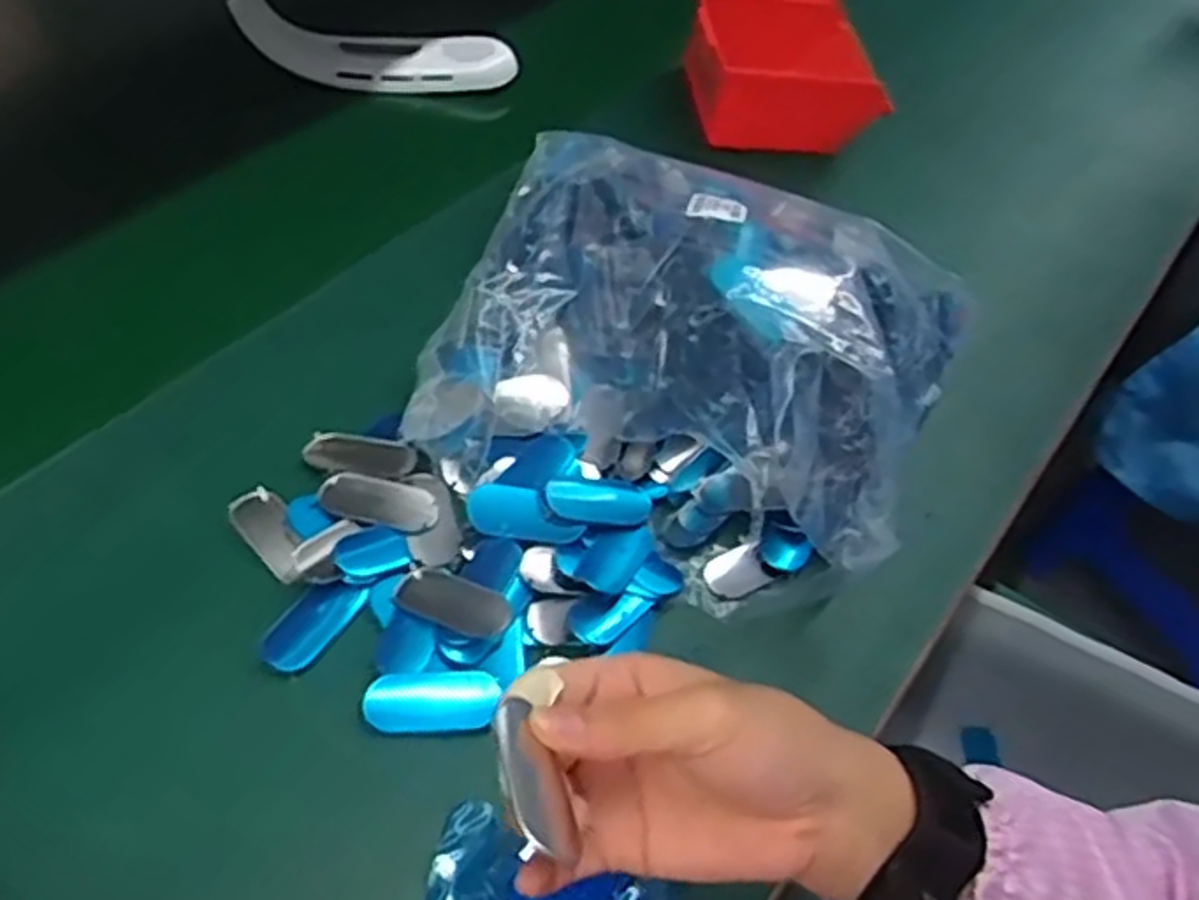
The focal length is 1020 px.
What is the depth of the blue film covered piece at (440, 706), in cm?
44.6
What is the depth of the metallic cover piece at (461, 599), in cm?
46.9
